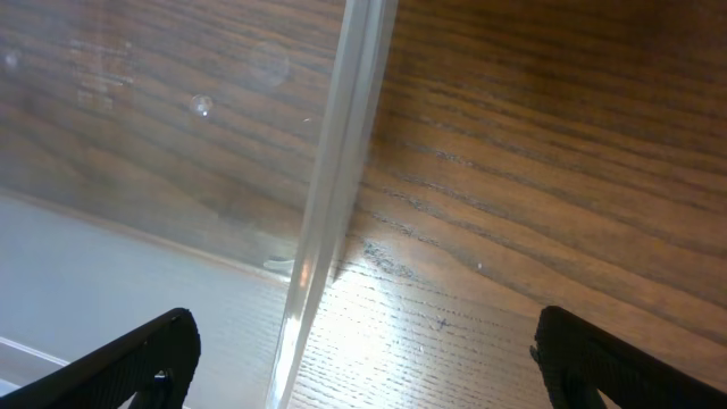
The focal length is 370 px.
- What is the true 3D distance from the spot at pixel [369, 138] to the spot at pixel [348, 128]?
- 1.1cm
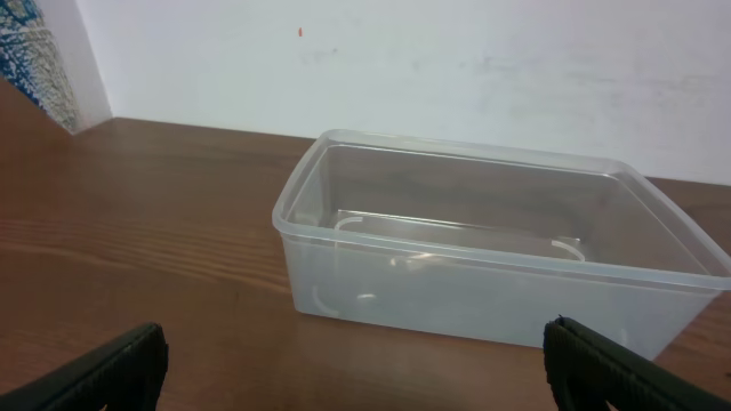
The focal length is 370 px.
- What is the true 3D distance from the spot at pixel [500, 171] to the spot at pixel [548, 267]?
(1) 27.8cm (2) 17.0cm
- (2) 17.0cm
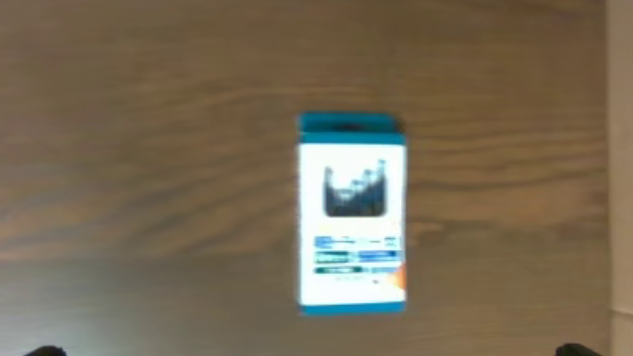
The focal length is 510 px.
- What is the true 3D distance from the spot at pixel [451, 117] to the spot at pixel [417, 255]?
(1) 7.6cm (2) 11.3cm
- (2) 11.3cm
